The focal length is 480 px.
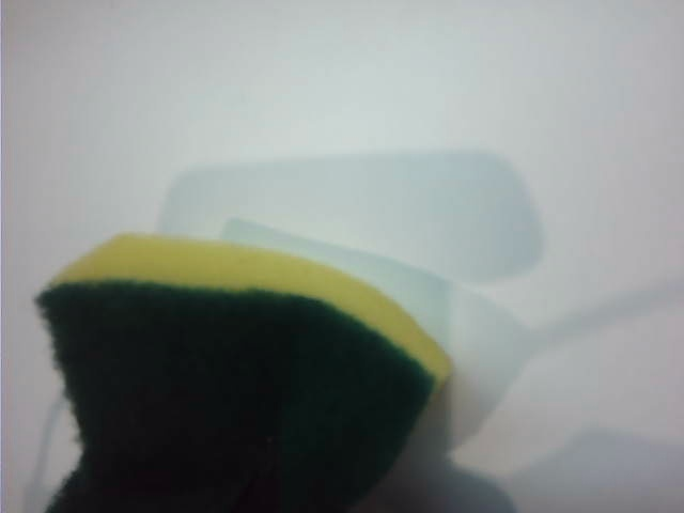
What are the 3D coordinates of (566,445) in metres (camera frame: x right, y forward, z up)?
(0.035, 0.078, -0.030)

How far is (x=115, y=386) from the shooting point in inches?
3.35

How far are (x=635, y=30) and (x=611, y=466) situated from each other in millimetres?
67

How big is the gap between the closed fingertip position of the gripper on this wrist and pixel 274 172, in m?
0.054

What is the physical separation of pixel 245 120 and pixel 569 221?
0.066 m

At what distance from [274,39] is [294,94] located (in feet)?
0.041

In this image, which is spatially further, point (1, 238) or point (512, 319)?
point (1, 238)

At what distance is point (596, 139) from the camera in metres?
0.075

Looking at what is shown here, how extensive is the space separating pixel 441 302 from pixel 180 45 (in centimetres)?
8.0

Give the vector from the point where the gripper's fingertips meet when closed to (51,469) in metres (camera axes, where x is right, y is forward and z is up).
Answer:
(-0.070, 0.034, -0.020)

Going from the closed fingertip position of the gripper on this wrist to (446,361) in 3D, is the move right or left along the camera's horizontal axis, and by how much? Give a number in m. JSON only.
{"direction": "right", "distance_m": 0.026}

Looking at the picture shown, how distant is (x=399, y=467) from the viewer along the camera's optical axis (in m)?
0.090

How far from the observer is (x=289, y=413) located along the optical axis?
8.3cm

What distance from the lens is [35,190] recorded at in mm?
130

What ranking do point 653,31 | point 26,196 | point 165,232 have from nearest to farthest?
1. point 653,31
2. point 165,232
3. point 26,196

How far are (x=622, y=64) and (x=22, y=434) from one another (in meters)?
0.165

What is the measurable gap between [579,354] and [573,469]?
1.9 centimetres

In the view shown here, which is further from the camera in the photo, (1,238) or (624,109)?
(1,238)

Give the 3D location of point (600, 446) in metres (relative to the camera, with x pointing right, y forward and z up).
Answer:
(0.039, 0.076, -0.030)

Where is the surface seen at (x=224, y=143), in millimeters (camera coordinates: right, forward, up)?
(-26, 104, 24)

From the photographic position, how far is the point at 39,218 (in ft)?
0.425

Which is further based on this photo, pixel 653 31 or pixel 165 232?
pixel 165 232

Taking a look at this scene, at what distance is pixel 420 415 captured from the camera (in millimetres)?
85

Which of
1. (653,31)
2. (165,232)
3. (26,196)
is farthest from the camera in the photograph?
(26,196)

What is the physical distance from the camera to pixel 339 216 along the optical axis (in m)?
0.094

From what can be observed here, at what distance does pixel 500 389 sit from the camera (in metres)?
0.082

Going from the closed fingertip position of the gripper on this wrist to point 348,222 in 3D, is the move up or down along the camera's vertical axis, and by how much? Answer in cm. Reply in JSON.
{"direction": "up", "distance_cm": 4.3}
